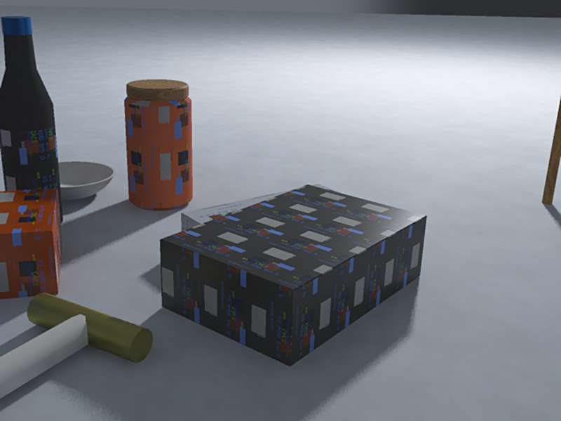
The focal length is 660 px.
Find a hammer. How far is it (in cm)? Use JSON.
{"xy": [69, 339], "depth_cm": 49.7}
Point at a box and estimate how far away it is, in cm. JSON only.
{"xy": [291, 268], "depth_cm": 51.9}
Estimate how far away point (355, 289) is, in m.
0.562
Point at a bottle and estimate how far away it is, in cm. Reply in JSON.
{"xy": [26, 115], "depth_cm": 70.3}
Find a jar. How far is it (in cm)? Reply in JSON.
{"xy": [158, 144], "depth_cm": 78.7}
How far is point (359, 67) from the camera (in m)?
2.164
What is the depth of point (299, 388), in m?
0.481
